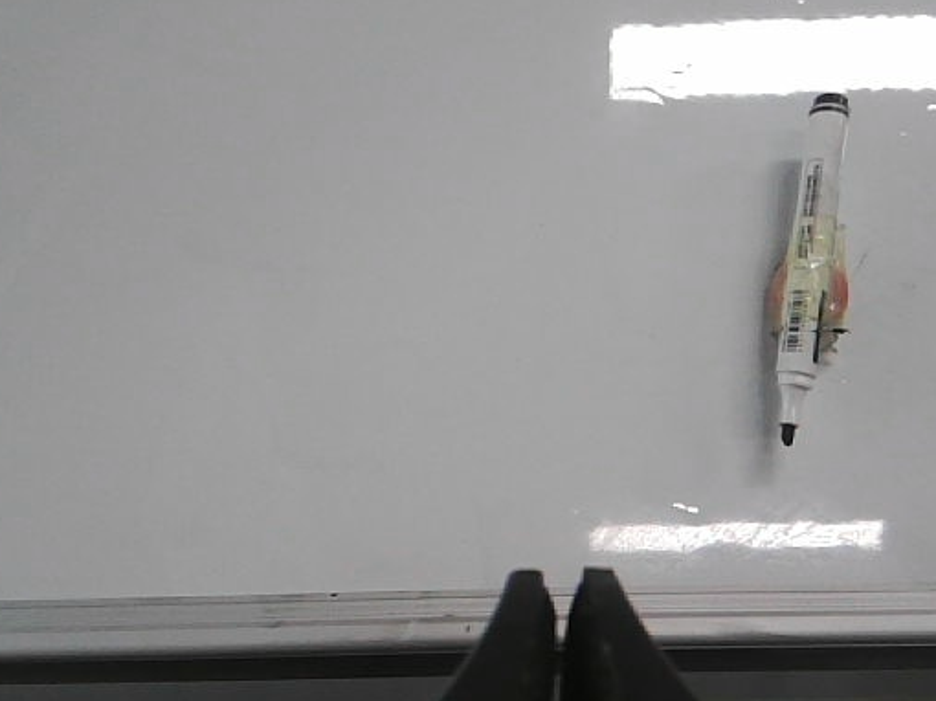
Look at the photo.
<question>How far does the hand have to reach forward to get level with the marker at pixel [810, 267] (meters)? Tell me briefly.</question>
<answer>About 0.231m along the axis.</answer>
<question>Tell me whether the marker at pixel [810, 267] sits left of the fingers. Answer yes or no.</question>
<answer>No</answer>
